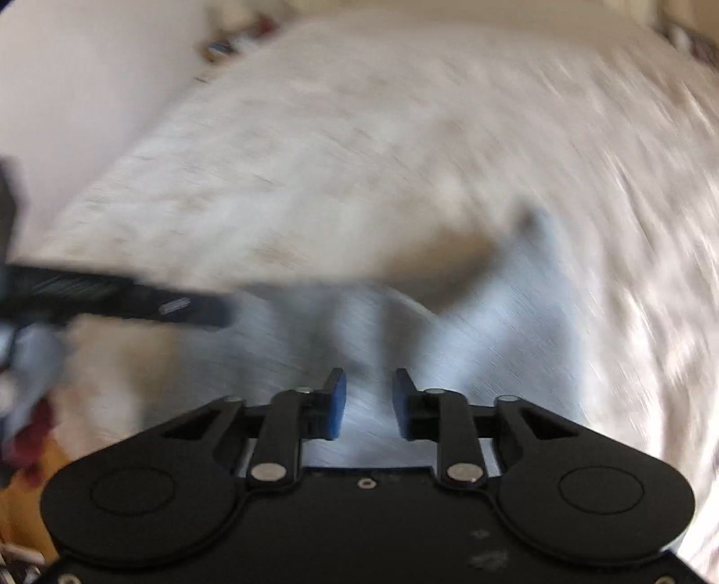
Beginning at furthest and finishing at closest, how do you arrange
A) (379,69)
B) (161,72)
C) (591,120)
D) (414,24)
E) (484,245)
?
(161,72) → (414,24) → (379,69) → (591,120) → (484,245)

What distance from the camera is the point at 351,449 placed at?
18.0cm

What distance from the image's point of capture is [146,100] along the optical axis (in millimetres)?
1186

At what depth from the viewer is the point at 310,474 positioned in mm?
59

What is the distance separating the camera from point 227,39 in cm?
129.1

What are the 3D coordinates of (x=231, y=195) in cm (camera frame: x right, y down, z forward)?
(-19.1, -15.2, 42.8)

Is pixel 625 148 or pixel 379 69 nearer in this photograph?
pixel 625 148

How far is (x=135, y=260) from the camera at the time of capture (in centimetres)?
41.0

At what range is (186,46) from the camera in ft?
4.027

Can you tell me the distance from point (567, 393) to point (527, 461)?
177 millimetres

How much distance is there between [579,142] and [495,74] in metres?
0.258

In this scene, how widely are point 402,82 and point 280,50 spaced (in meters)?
0.725

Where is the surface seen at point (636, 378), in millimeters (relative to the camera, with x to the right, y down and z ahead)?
(208, 58, 189)

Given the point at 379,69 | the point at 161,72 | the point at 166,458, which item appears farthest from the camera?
the point at 161,72

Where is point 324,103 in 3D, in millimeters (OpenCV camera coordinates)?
(-77, -367, 530)

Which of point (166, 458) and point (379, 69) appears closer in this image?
point (166, 458)

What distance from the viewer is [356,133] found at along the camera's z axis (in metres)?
0.440

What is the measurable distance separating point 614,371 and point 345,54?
2.953 ft

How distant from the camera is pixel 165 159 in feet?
1.898

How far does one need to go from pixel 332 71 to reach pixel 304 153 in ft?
1.219

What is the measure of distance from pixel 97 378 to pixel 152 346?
106 millimetres

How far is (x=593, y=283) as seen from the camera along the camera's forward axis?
0.809 ft
